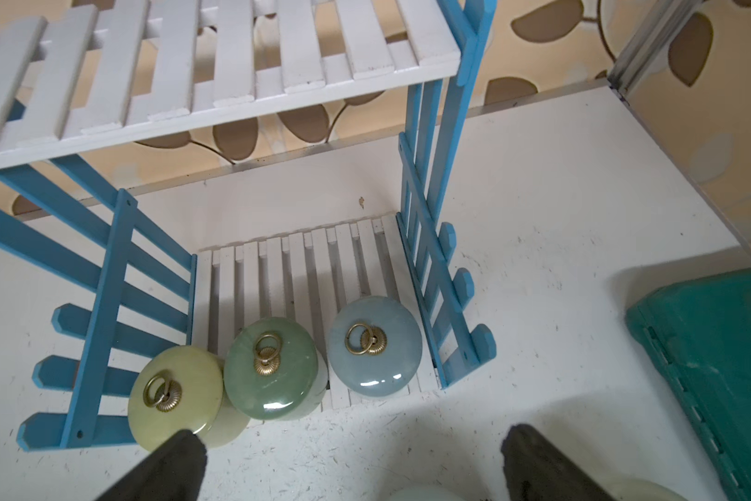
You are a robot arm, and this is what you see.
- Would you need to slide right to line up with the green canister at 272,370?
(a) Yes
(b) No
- b
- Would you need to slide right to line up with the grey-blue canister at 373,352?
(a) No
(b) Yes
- b
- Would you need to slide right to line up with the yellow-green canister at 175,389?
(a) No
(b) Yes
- a
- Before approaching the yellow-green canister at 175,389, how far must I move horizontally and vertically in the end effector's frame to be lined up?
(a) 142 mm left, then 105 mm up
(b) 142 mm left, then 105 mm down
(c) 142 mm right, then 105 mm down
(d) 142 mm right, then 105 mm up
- b
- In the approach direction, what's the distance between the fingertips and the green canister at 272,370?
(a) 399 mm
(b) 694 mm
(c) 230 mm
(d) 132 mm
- d
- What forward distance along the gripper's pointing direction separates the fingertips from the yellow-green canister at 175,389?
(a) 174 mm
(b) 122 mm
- b
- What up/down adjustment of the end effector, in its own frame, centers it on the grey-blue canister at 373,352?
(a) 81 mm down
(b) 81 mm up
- a
